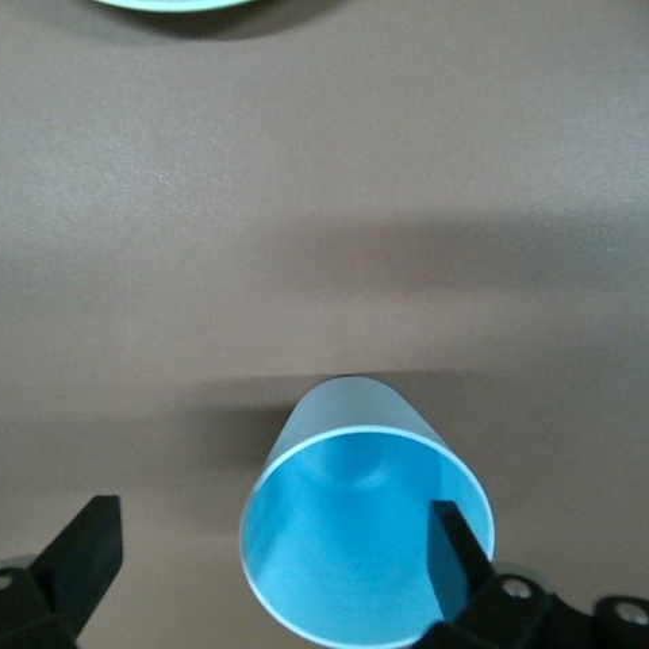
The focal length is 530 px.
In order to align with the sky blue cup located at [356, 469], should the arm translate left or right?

right

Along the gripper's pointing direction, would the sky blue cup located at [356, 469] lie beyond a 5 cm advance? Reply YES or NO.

YES

